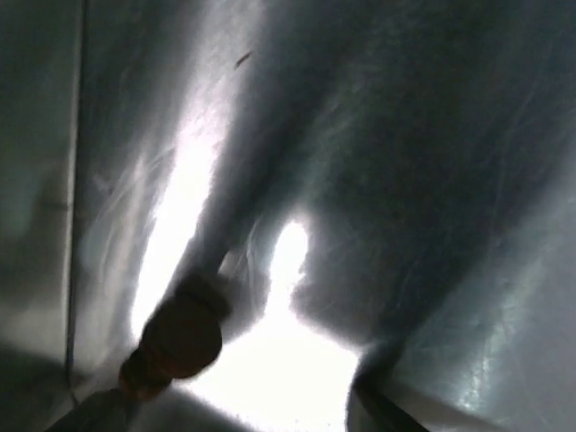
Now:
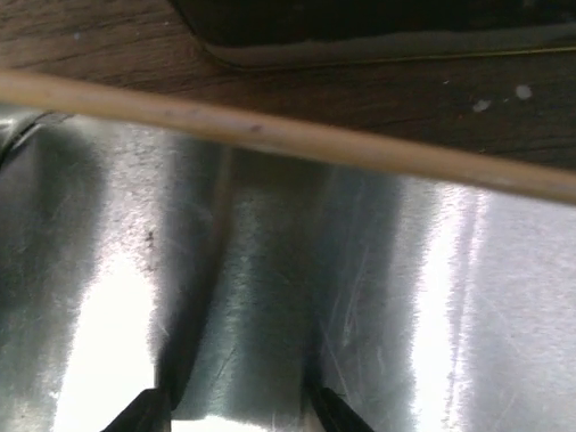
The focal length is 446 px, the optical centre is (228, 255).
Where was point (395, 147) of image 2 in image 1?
out of view
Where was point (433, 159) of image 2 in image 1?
out of view
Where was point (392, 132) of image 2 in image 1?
out of view
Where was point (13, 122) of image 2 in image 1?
out of view
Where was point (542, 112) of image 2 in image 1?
out of view
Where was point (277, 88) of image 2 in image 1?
out of view
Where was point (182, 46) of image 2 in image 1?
out of view
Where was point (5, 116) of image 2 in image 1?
out of view
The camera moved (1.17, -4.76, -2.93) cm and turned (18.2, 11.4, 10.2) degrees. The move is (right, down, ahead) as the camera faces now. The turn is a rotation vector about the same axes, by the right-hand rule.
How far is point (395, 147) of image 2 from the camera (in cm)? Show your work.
Match in image 1: out of view, so can't triangulate
Depth ≈ 8.0 cm
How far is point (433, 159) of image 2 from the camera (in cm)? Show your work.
Match in image 1: out of view, so can't triangulate
Depth ≈ 7.8 cm
